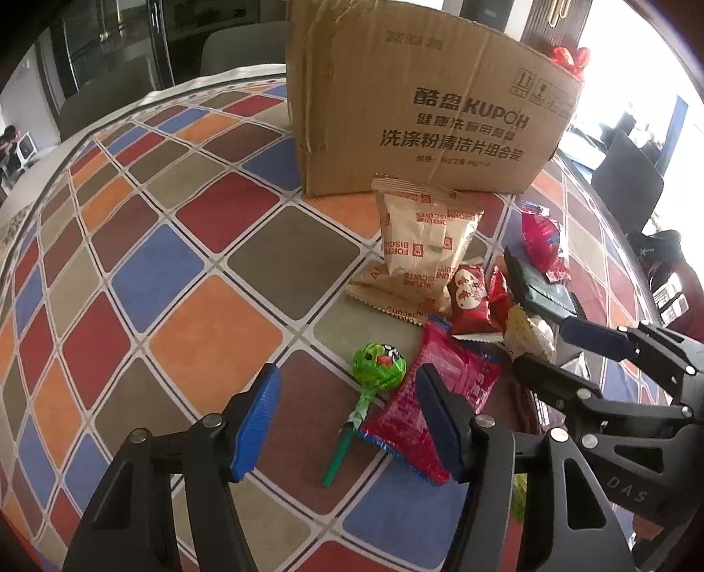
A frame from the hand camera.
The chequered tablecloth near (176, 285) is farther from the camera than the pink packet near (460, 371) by 0.024 m.
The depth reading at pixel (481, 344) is 0.149 m.
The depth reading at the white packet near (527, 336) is 0.121 m.
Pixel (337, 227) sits 0.185 m from the camera.
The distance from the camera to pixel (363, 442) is 0.124 m.
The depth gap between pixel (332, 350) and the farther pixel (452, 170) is 0.043 m.
